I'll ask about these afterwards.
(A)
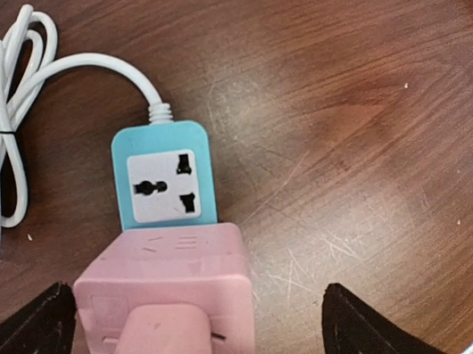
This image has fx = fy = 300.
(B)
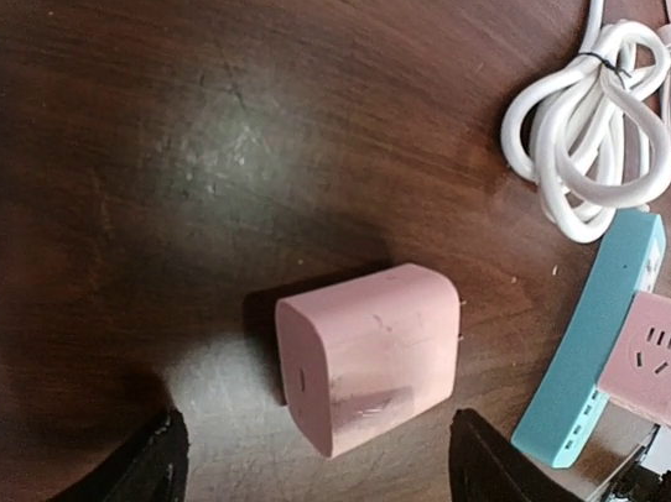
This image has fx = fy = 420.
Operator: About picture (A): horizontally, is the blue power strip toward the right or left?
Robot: left
